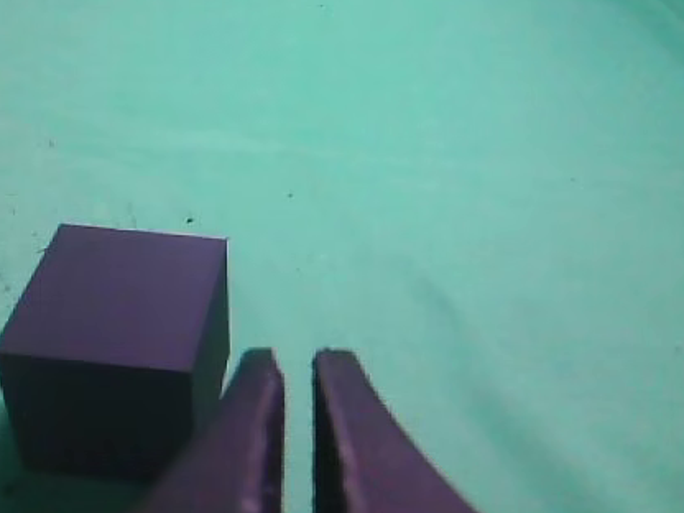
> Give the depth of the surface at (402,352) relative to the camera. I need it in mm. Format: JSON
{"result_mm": 299}
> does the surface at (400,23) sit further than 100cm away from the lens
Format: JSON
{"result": false}
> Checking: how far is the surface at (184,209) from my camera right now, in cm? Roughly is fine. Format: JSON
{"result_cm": 35}
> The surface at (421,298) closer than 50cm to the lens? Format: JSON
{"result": true}
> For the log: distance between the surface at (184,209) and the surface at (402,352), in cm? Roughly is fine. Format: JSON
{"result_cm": 12}
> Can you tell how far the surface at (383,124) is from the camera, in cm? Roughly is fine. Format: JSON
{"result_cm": 41}
